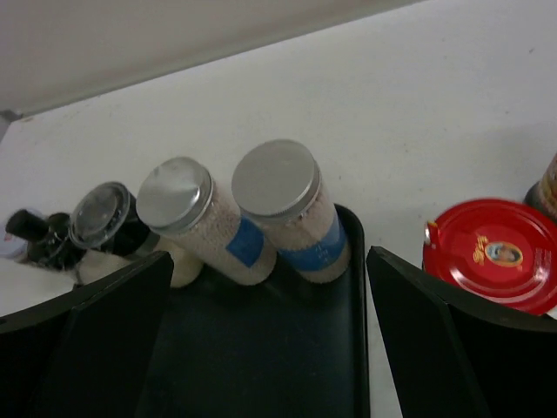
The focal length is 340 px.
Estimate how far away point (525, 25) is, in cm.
39.2
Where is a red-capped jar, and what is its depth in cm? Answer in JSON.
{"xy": [492, 247], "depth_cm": 17.0}
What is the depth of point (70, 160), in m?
0.576
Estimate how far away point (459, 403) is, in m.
0.074
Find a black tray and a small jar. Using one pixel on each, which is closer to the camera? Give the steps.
Black tray: at (275, 347), depth ≈ 31.7 cm
Small jar: at (279, 189), depth ≈ 21.4 cm
Comparison: 21.4 < 31.7
Answer: small jar
